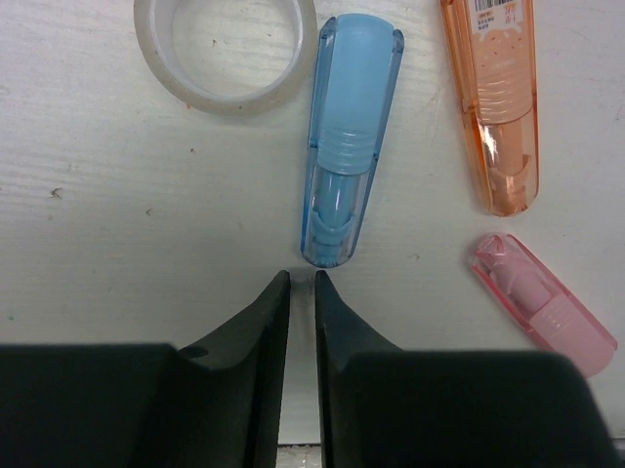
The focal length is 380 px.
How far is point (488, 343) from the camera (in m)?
0.171
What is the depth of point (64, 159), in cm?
13.1
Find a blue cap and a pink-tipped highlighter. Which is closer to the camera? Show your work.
Blue cap: pixel (361, 46), depth ~ 11.7 cm
Pink-tipped highlighter: pixel (550, 314), depth ~ 15.6 cm
Depths: 11.7 < 15.6
Closer: blue cap
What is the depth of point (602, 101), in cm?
14.4
